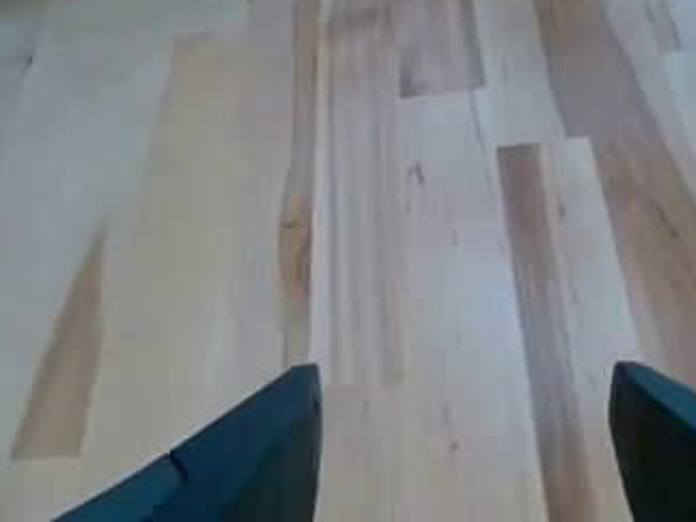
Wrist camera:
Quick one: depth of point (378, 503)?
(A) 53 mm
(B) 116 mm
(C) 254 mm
C
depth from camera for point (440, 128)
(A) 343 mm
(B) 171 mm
A
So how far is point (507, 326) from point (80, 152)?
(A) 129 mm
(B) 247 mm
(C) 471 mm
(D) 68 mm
B
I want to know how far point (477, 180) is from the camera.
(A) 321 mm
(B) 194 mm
A
